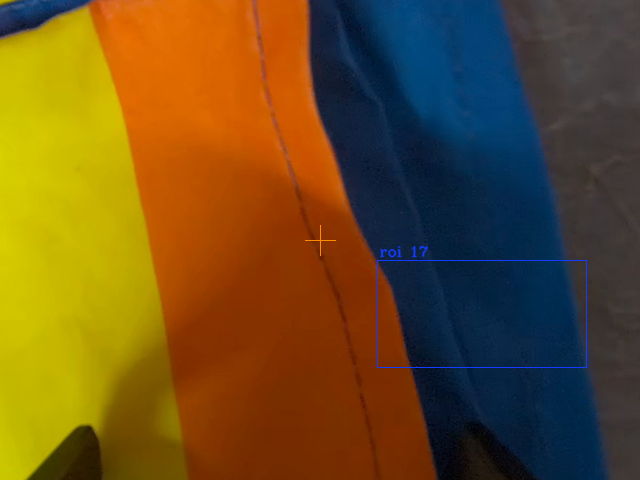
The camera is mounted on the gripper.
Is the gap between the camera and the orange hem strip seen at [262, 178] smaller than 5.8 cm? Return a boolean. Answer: false
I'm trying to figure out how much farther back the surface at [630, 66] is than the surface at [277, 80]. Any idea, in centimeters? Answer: approximately 2.1 cm
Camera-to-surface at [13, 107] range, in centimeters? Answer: approximately 8.4 cm
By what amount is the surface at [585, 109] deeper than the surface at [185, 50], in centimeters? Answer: approximately 2.1 cm
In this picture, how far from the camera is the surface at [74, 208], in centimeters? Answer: approximately 8.7 cm
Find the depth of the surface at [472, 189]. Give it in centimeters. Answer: approximately 9.6 cm
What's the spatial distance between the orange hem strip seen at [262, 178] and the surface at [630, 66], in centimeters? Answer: approximately 7.9 cm
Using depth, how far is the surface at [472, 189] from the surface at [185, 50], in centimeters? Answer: approximately 5.9 cm
